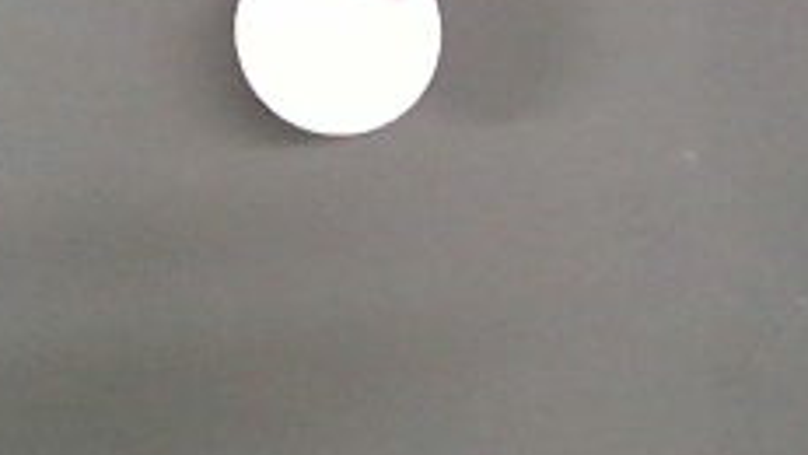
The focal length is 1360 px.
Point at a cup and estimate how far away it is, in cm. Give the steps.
Pixel: (337, 29)
Edges: (232, 35), (442, 35)
Apparent span = 442 − 232 = 210 px
True span ≈ 8.7 cm
Distance = focal length × true span / apparent span = 1360 × 8.7 / 210 = 56.3 cm
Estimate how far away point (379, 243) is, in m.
0.61
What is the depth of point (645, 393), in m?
0.62
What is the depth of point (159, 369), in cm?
61.9
